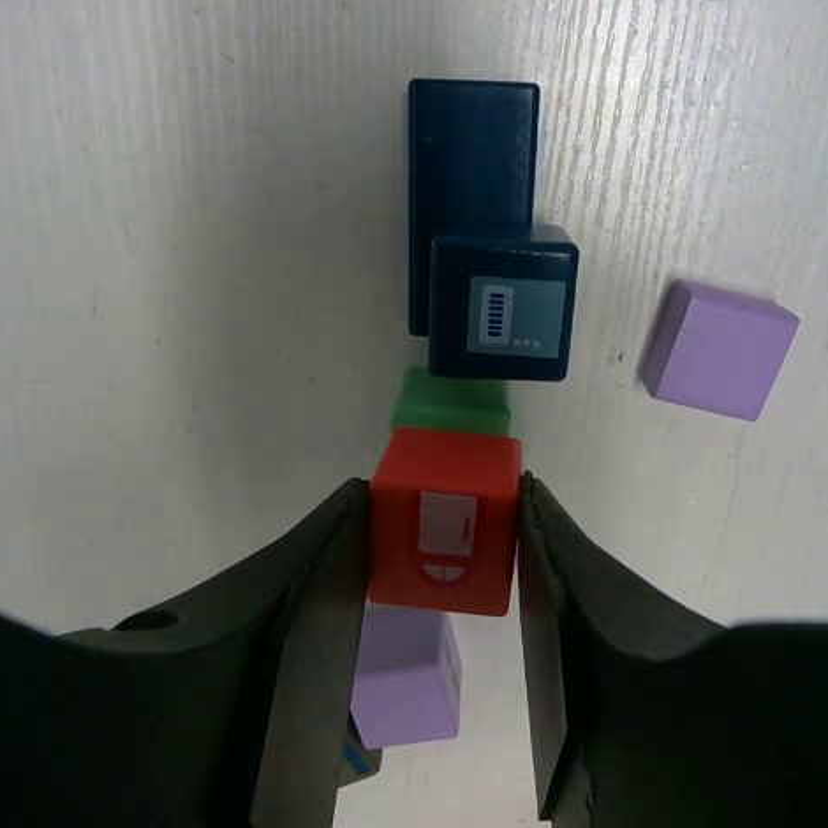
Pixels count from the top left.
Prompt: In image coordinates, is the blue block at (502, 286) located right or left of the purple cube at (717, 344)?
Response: left

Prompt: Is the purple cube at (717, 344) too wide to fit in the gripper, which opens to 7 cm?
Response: no

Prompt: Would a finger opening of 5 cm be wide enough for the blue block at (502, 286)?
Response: yes

